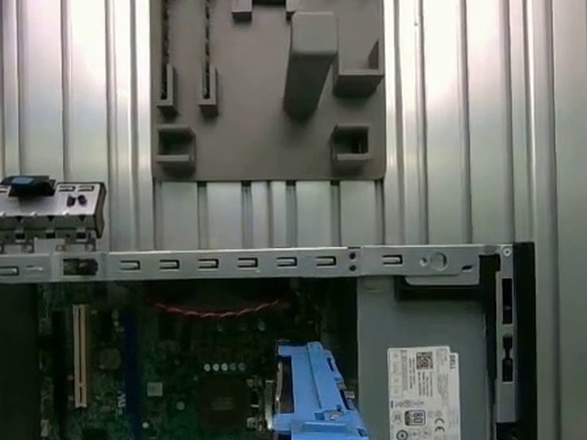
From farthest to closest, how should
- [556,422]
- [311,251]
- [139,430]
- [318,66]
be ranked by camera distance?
[556,422]
[139,430]
[318,66]
[311,251]

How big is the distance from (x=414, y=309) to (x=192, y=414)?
229 mm

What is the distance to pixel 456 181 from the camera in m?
0.48

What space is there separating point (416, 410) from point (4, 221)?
28.3 cm

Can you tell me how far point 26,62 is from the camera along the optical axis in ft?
1.54

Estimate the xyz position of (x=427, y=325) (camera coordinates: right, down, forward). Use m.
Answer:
(0.080, 0.063, 0.307)

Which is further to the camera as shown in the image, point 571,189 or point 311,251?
point 571,189

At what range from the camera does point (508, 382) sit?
296 millimetres

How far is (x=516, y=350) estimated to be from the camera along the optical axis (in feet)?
0.97

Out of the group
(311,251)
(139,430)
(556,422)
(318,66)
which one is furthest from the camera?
(556,422)

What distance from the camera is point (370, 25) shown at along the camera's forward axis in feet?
1.58

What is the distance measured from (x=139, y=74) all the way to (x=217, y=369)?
0.888ft

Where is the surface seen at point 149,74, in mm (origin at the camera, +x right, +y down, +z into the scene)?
(-130, -130, 473)

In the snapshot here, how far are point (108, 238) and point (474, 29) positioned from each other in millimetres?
383

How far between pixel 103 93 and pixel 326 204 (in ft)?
0.73

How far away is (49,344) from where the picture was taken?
16.87 inches

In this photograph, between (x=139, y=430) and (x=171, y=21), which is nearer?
(x=139, y=430)

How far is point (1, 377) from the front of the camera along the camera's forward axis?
0.35m

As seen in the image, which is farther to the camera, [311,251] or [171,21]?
[171,21]

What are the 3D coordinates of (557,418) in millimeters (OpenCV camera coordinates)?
(242, 181, 464)

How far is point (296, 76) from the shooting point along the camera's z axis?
1.261 ft

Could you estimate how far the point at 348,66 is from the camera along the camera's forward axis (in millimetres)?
474

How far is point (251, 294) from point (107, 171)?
0.763 feet
